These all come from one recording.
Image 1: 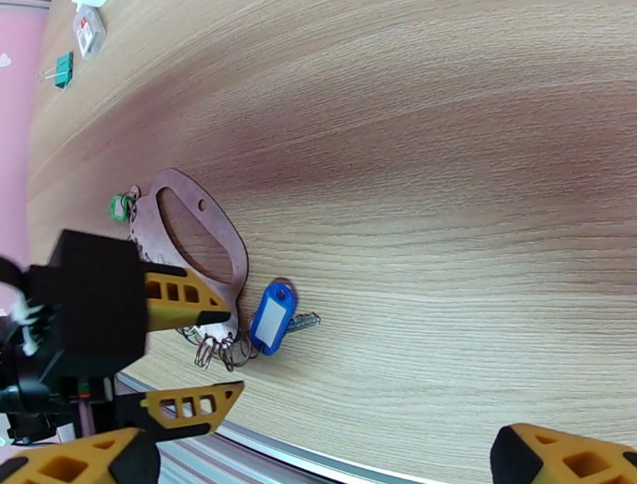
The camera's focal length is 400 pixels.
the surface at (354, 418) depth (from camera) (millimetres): 200
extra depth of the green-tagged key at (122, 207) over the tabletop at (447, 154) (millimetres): 157
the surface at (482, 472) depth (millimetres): 157
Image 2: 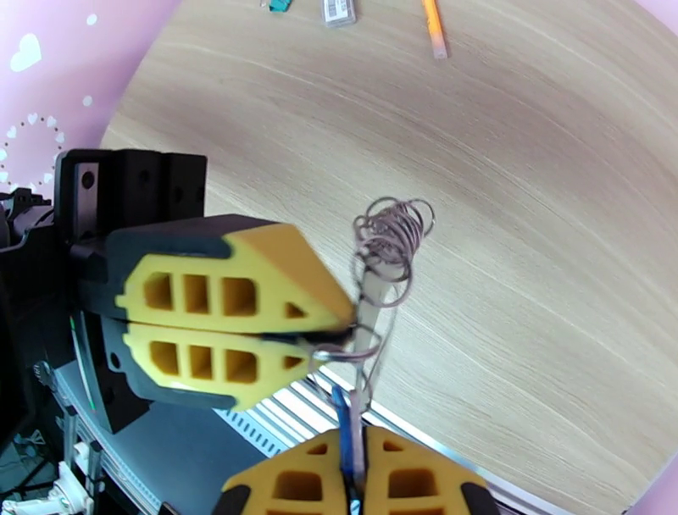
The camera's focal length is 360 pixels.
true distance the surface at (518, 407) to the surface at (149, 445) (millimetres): 584
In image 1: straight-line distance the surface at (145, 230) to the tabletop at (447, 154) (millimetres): 243
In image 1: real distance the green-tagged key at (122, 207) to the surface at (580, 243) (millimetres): 338
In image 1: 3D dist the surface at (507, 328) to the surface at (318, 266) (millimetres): 100
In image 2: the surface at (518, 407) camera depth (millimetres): 337
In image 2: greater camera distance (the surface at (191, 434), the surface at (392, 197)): surface at (191, 434)
